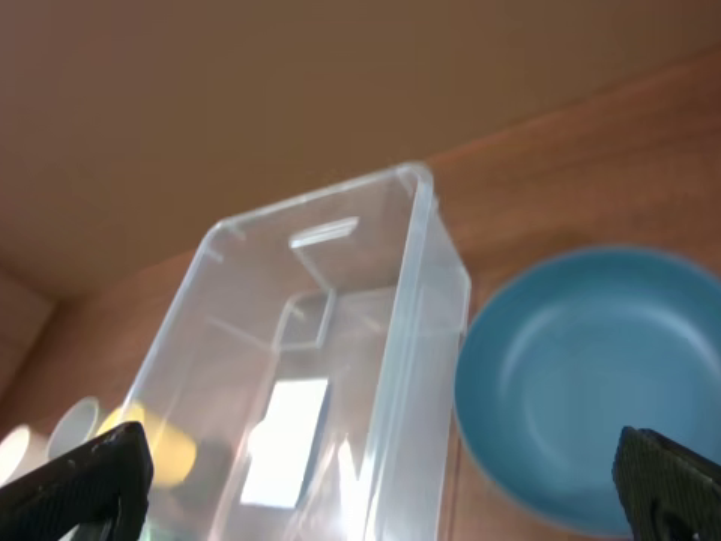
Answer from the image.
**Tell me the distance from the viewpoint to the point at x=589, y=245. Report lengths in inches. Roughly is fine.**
17

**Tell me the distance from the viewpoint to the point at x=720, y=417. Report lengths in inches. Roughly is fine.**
12

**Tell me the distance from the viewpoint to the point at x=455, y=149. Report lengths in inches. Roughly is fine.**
24

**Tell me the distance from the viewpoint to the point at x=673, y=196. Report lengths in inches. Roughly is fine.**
16

